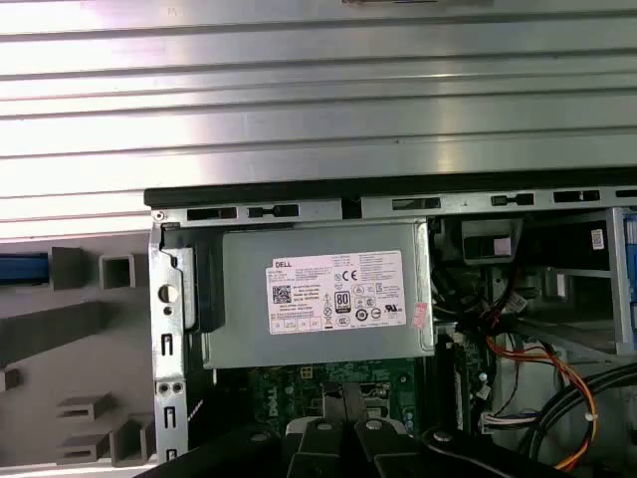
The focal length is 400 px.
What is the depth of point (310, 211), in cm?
21.4
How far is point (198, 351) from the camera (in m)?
0.217
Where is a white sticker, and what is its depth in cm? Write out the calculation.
Location: (339, 291)
Opposite edges: (268, 297), (403, 287)
Span in pixels = √((403 − 268)² + (297 − 287)²) = 135 px
Real span ≈ 7.6 cm
Depth = focal length × real span / span in pixels = 400 × 7.6 / 135 = 22.5 cm
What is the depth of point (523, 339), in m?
0.344
